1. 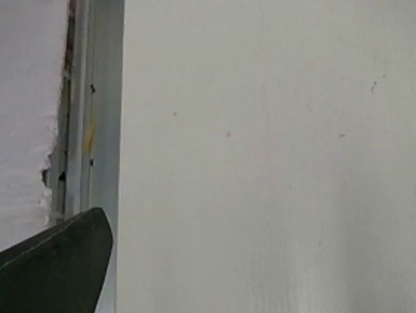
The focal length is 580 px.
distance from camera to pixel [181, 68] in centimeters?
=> Approx. 36 centimeters
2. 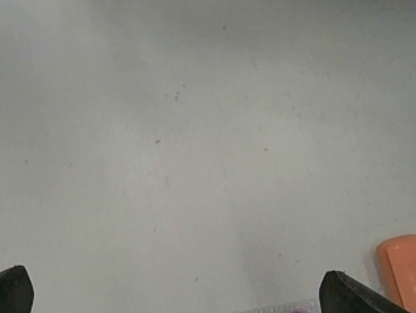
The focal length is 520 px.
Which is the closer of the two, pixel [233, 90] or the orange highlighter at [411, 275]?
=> The orange highlighter at [411, 275]
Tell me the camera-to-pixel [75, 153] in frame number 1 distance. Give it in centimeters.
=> Approx. 38 centimeters
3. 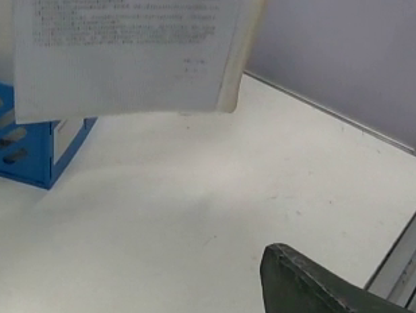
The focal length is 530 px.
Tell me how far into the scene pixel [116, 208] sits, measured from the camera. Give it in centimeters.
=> Approx. 59 centimeters
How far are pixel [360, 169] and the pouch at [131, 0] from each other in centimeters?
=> Approx. 41 centimeters
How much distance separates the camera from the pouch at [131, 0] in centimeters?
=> Approx. 47 centimeters
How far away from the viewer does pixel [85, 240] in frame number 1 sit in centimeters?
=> Approx. 14 centimeters
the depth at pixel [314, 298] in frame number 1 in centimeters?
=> Approx. 29 centimeters
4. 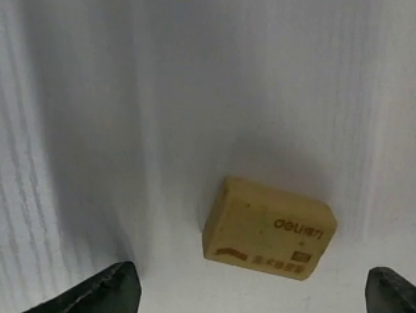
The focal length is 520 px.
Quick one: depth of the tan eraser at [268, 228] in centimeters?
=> Approx. 14 centimeters
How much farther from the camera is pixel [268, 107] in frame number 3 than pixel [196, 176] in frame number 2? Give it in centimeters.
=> 50 centimeters
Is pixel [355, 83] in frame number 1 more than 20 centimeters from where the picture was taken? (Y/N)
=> Y
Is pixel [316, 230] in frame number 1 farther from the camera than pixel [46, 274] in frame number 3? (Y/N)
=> N
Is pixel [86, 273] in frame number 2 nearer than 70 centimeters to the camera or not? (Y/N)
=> Y
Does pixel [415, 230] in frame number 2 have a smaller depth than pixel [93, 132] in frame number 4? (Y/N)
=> N
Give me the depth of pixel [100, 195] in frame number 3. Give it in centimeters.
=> Approx. 61 centimeters
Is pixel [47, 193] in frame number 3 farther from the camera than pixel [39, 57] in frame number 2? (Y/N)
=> Y
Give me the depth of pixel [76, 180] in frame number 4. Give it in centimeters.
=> Approx. 14 centimeters
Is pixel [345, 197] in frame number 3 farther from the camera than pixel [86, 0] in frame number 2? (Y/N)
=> Y
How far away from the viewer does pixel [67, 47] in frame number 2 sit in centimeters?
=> Approx. 40 centimeters
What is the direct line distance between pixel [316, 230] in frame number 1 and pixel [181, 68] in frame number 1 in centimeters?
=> Approx. 13 centimeters
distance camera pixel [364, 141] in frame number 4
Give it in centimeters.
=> Approx. 14 centimeters
